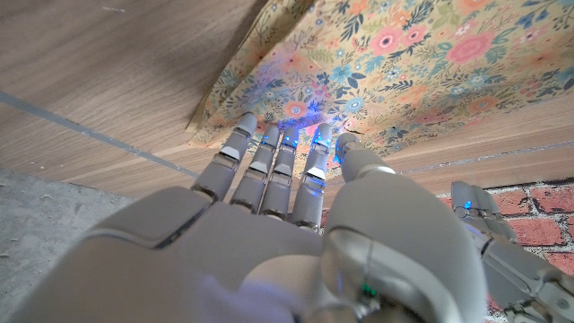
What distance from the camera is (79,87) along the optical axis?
0.17m

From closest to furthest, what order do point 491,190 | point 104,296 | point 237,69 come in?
point 104,296
point 237,69
point 491,190

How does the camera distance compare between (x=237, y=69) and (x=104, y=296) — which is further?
(x=237, y=69)

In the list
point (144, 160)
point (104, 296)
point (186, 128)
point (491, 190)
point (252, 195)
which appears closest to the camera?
point (104, 296)

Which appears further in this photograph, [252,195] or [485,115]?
[485,115]

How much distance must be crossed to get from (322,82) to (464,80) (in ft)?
0.37

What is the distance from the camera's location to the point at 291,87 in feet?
0.47

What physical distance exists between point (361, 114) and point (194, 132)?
18.5cm

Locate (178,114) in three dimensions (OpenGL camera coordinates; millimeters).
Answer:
(-114, 51, -204)

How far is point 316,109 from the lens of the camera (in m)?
0.17

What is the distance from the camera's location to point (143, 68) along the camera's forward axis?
154 mm

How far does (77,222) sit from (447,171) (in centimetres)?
71.7

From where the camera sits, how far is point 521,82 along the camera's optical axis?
158mm

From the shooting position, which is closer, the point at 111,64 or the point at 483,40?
the point at 483,40

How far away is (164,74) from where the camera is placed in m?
0.16

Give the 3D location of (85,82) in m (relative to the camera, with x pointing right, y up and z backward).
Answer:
(-0.167, 0.065, -0.163)

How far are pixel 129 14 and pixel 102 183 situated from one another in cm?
36.8

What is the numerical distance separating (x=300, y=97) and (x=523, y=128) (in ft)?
1.05

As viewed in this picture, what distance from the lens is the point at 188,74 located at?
0.16 m

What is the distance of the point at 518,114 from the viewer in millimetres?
235

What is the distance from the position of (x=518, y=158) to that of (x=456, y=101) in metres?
0.32

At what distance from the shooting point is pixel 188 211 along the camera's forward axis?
6.5 cm

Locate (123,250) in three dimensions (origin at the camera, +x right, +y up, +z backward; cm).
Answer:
(-4.1, -1.9, -4.9)
